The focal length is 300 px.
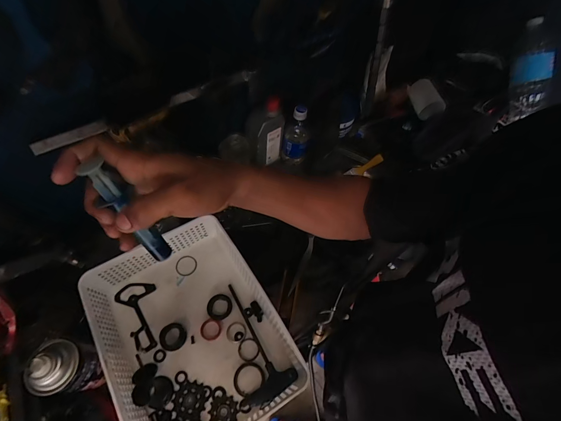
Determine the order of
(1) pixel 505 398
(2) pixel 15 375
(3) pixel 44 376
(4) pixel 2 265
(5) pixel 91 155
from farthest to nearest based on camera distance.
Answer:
(4) pixel 2 265, (2) pixel 15 375, (3) pixel 44 376, (5) pixel 91 155, (1) pixel 505 398

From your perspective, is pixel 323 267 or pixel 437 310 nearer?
pixel 437 310

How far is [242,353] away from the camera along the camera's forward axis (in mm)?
506

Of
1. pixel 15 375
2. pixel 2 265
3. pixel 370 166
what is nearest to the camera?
pixel 15 375

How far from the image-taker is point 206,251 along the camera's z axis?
0.59 m

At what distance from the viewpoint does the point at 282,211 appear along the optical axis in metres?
0.35

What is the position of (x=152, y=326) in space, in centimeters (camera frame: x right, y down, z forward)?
(-22.5, 20.5, 52.2)

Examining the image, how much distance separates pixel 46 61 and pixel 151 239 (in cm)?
26.9

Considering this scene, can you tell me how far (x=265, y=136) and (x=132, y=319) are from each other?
452mm

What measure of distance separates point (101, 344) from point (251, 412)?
0.25m

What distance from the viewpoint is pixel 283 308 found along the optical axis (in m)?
0.56

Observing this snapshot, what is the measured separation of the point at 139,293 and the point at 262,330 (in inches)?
9.30

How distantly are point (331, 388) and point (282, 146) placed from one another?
0.54 meters

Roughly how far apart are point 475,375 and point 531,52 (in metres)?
0.87

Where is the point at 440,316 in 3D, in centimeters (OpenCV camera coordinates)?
(13.7, 9.1, 25.3)

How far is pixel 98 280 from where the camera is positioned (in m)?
0.50

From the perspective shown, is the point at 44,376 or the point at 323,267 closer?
the point at 44,376

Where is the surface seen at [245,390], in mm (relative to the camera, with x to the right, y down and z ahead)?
(-57, 293, 483)

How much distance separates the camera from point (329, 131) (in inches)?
27.50

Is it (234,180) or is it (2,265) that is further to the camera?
(2,265)

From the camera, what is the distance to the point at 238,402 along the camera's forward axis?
0.47 meters

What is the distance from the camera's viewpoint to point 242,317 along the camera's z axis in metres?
0.53

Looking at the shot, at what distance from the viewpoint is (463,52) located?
847 mm
